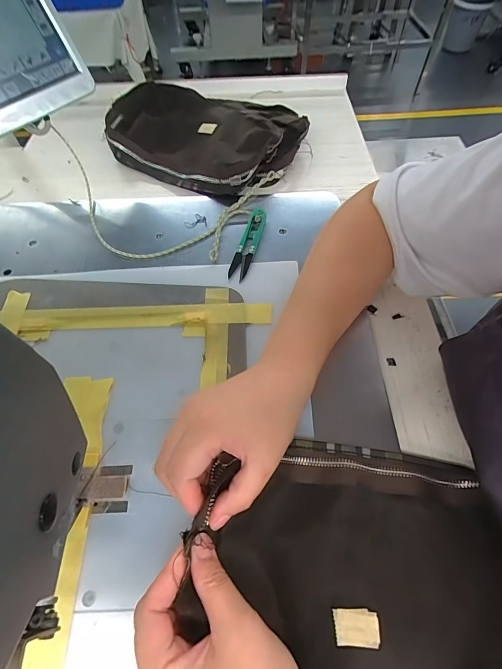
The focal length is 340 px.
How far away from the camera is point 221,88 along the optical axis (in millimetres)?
643

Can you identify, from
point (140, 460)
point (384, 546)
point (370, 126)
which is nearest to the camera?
point (384, 546)

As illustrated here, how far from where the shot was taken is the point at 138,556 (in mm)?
249

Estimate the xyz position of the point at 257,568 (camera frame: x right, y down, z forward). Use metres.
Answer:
(0.004, 0.153, 0.225)

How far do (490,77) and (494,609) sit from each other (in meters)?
2.662

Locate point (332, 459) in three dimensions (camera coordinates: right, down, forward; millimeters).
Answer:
(64, 99, 271)

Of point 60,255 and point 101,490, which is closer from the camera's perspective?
point 101,490

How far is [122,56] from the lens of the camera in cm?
184.7

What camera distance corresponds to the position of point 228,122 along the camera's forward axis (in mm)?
500

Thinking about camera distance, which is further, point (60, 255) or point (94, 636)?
point (60, 255)

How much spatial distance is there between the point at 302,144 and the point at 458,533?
1.556 ft

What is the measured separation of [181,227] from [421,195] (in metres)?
0.266

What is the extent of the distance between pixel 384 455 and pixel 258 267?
226 millimetres

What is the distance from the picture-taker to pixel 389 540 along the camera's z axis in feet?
0.811

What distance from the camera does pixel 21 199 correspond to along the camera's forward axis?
1.552 ft

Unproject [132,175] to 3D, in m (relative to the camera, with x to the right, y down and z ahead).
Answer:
(-0.175, -0.234, 0.506)

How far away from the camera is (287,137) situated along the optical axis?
1.612 ft

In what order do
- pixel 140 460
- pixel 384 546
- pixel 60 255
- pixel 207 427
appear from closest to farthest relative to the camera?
1. pixel 207 427
2. pixel 384 546
3. pixel 140 460
4. pixel 60 255

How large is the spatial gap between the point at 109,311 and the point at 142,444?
0.145 meters

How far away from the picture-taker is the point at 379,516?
0.253 metres

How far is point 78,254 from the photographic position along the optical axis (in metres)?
0.402

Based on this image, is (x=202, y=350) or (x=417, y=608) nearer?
(x=417, y=608)

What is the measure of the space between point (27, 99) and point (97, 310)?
27.1cm
